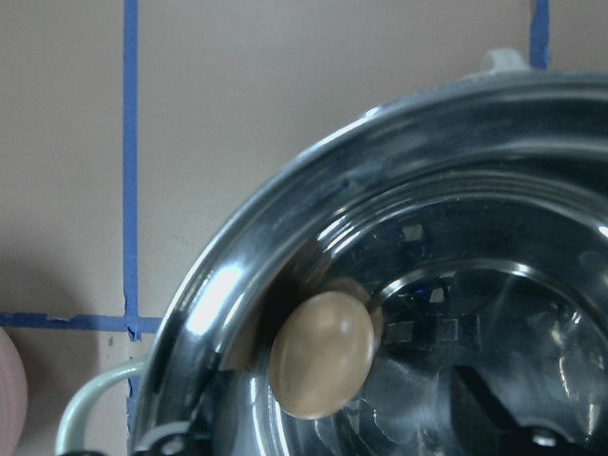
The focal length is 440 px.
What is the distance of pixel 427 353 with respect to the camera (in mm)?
211

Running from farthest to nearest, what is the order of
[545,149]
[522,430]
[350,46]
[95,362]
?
[95,362] > [350,46] > [545,149] > [522,430]

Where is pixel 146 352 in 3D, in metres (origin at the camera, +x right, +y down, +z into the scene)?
(-0.104, 0.081, 0.284)

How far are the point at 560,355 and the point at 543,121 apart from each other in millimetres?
120

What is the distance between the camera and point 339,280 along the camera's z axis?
197 mm

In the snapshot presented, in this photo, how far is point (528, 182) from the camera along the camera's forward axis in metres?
0.163

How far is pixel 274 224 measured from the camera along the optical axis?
14.0 centimetres

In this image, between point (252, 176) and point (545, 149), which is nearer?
point (545, 149)

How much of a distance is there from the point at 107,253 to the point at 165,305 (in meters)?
0.054

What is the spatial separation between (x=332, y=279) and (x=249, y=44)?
0.548 feet

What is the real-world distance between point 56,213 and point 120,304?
77 mm

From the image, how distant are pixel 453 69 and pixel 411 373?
171 millimetres

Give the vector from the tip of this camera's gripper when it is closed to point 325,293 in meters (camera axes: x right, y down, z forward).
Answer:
(-0.004, -0.030, 0.031)

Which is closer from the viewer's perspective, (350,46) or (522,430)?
(522,430)

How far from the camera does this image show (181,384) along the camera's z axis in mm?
147

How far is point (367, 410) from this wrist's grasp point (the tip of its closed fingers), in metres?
0.065

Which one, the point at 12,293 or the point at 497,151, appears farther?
the point at 12,293

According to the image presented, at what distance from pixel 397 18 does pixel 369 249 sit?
0.154m

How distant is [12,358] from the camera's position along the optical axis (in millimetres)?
266

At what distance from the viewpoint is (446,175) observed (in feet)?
0.519

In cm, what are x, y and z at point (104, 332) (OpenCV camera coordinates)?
(-13.4, 7.0, 28.9)

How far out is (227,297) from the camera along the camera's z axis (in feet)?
0.474

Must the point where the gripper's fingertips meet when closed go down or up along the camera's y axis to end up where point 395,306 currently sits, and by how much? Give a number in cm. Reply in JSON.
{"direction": "up", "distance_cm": 2.0}

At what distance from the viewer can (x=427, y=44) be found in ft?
0.847

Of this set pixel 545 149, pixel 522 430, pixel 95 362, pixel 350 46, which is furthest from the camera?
pixel 95 362

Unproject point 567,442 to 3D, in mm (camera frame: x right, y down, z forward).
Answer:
(62, 52, 105)

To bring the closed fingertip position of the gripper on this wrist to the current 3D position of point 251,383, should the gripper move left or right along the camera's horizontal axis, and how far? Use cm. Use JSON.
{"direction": "left", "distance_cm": 3.6}
